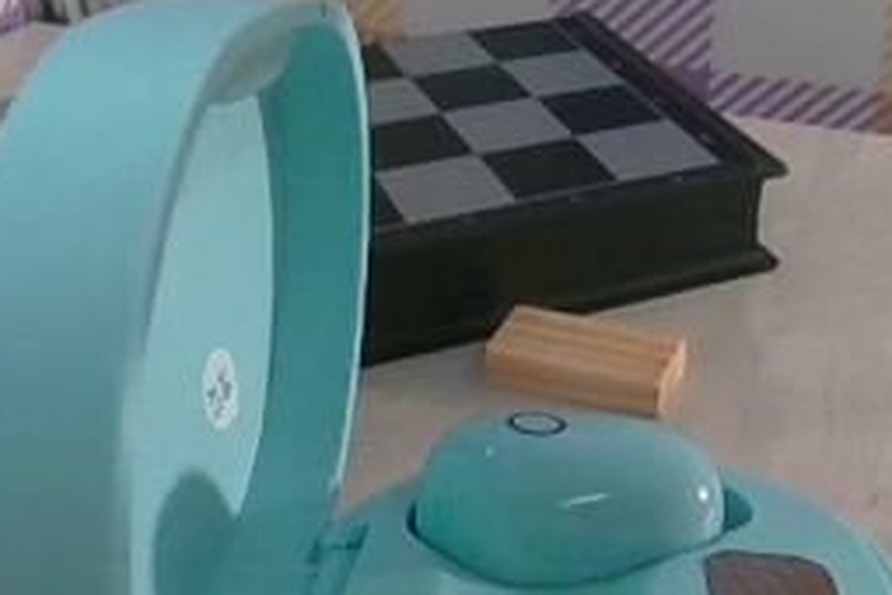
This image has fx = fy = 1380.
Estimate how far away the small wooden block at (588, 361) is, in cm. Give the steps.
Physical size ~ 6.3 cm
Opposite edges: (491, 342), (679, 380)
Apparent size = sqrt((679 - 491)**2 + (380 - 342)**2) = 192 px
Depth = focal length * physical size / apparent size = 1380 * 6.3 / 192 = 45.3 cm
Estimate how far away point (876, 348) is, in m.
0.478
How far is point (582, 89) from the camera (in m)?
0.563
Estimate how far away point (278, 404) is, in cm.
9.8
